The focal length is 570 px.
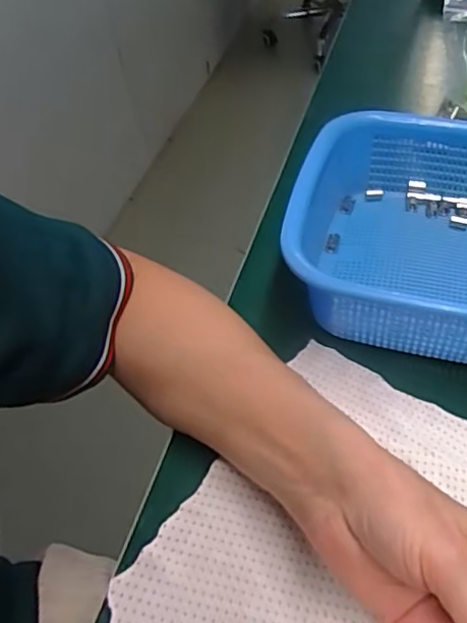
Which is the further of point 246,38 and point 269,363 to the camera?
point 246,38

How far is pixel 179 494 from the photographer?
324 mm

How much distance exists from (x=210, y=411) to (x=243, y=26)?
2529 millimetres

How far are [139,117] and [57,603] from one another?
2.405 meters

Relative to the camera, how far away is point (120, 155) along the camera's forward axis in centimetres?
269.8

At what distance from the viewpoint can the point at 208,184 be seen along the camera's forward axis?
106.12 inches

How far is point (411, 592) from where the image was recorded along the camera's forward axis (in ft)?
0.779

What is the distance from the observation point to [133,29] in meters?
2.533

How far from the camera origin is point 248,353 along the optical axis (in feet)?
1.030

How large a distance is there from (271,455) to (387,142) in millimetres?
285

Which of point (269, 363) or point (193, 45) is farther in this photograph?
point (193, 45)

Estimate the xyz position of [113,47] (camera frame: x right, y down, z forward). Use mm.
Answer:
(-472, -1141, 2535)

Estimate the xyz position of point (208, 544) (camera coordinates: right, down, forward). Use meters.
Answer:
(-0.008, 0.117, 0.306)

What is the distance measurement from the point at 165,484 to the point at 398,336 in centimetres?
16.0

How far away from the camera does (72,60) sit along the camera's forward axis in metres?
2.544

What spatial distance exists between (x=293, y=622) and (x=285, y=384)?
11.1 centimetres

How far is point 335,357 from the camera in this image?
1.216 ft

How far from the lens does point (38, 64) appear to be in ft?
8.360

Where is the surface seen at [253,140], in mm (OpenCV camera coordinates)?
(120, -786, 2574)

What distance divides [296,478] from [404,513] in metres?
0.059
